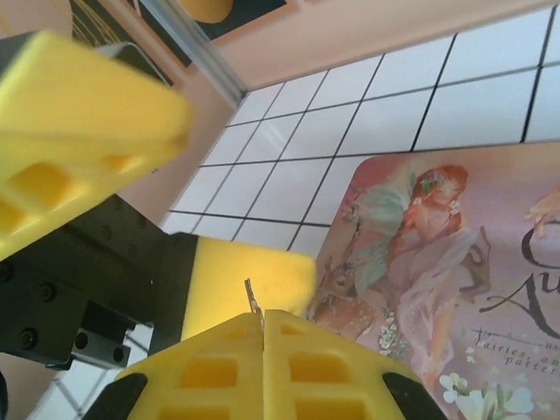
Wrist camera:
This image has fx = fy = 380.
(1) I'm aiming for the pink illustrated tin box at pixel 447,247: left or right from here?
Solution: right
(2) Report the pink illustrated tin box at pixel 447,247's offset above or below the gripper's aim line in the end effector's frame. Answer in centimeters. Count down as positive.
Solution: 5.2
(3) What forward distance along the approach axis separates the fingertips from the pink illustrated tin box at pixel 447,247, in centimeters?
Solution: 11.3
